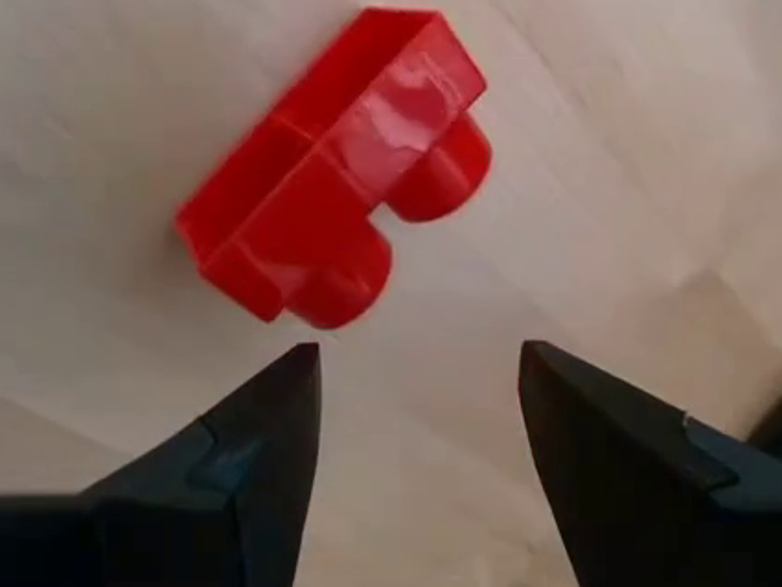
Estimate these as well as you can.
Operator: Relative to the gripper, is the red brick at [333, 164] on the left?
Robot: yes
